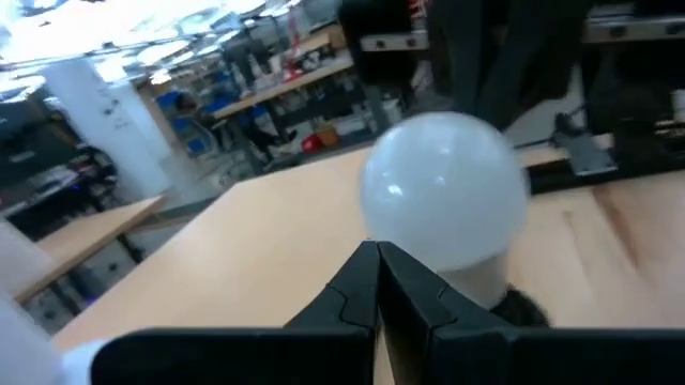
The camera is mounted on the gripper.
What distance separates the surface at x=386, y=334 from the camera in meters? Digits only. 0.09
What's the distance to the surface at x=152, y=50 from the camera position in meters? Digits only. 4.95
If I'm looking through this camera, how far away is the surface at x=641, y=37 in meters? Digits only. 0.16
Would the surface at x=137, y=24 be more than 3.4 m from the camera in this shot? yes
At what distance from the camera does the surface at x=321, y=116 appear in meters? Digits only. 3.00
